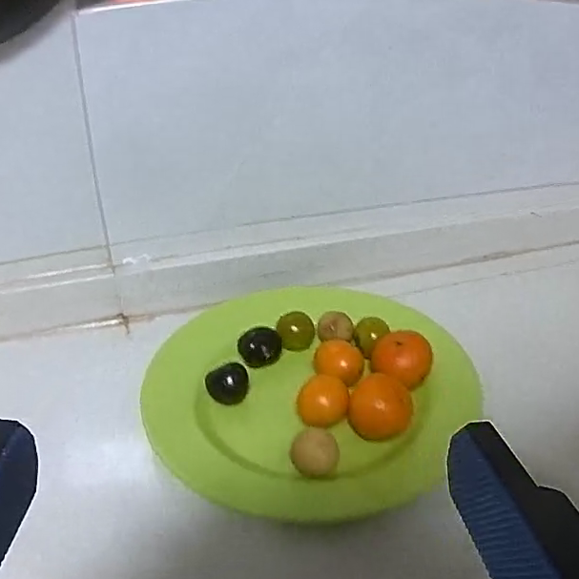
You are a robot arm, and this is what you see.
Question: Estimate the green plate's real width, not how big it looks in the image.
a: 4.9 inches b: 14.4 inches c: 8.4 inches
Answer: c

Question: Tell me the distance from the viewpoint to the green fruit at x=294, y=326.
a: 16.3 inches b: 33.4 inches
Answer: a

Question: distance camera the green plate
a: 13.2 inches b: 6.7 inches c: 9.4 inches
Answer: a

